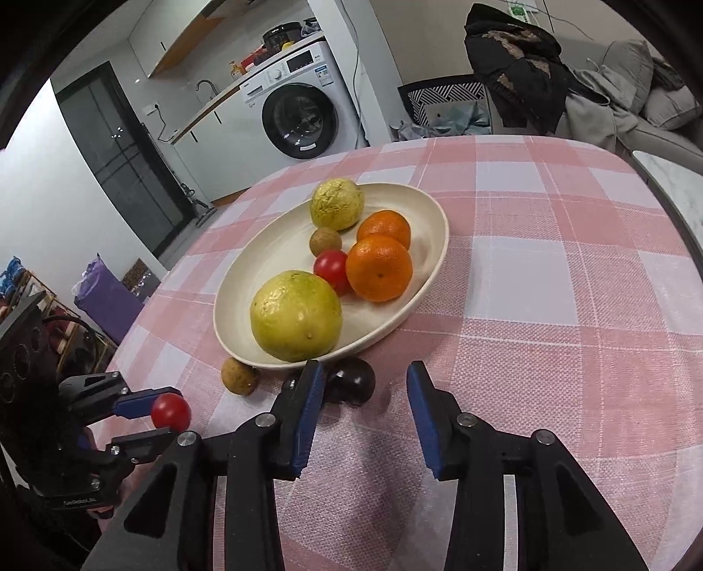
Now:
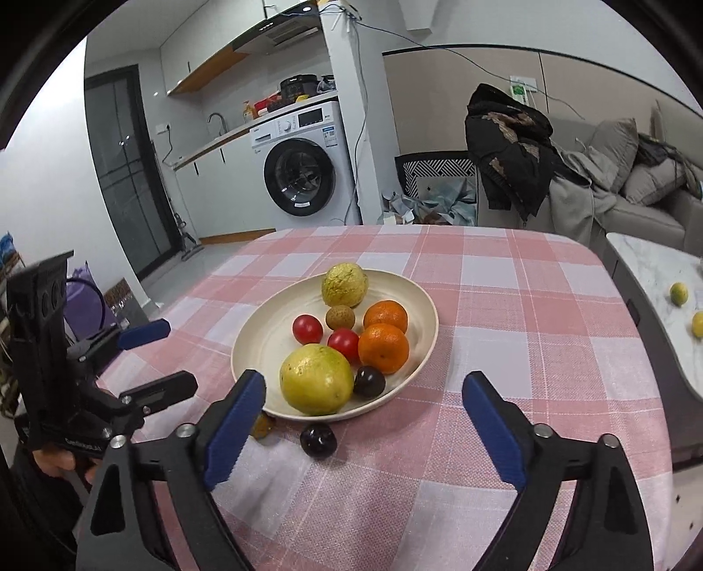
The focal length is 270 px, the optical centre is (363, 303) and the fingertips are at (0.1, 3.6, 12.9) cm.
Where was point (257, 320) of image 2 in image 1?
[245, 261]
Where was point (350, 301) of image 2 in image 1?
[344, 219]
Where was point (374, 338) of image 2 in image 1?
[363, 254]
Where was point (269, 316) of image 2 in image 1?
[257, 255]
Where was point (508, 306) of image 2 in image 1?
[535, 211]
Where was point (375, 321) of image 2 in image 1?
[366, 235]
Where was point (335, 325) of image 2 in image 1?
[320, 247]
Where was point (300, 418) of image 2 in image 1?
[279, 366]
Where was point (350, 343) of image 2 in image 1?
[339, 265]
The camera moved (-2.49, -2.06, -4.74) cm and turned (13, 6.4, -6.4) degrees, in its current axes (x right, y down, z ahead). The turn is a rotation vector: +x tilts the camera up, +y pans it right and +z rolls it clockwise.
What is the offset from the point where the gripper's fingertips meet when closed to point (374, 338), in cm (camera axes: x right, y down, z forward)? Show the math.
Match in image 1: (363, 254)
Lens distortion: small
Without the rotation = (363, 254) rotated by (-13, -6.4, 6.4) degrees = (335, 314)
Parallax in x = 335 − 374 = -39 px
Pixels from centre = 335 − 363 = -28 px
Depth = (focal length × move right − pixels from centre × move ahead) ÷ parallax = (270 × (-2.49) − (-28) × (-4.74)) ÷ (-39) = (-672.3 − 132.72) ÷ (-39) = -805.02 ÷ (-39) = 20.6 cm
Right of the camera = (x − centre x) × depth ÷ focal length = (374 − 363) × 20.6 ÷ 270 = 0.8 cm
Down from the camera = (y − centre y) × depth ÷ focal length = (338 − 303) × 20.6 ÷ 270 = 2.7 cm
From the fingertips = (right, down, depth) − fingertips = (0.8, 2.7, 20.6) − (0.1, 3.6, 12.9) = (0.7, -0.9, 7.7) cm
Between the fingers? no
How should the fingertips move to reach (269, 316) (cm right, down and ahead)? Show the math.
Match in image 1: (257, 255)
Lens distortion: small
Without the rotation = (257, 255) rotated by (-13, -6.4, 6.4) degrees = (226, 302)
Parallax in x = 226 − 269 = -43 px
Pixels from centre = 226 − 363 = -137 px
Depth = (focal length × move right − pixels from centre × move ahead) ÷ parallax = (270 × (-2.49) − (-137) × (-4.74)) ÷ (-43) = (-672.3 − 649.38) ÷ (-43) = -1321.68 ÷ (-43) = 30.7 cm
Right of the camera ≈ -11.3 cm
Down from the camera ≈ 1.6 cm
From the fingertips = (right, down, depth) − fingertips = (-11.3, 1.6, 30.7) − (0.1, 3.6, 12.9) = (-11.4, -2.0, 17.8) cm
Between the fingers? no
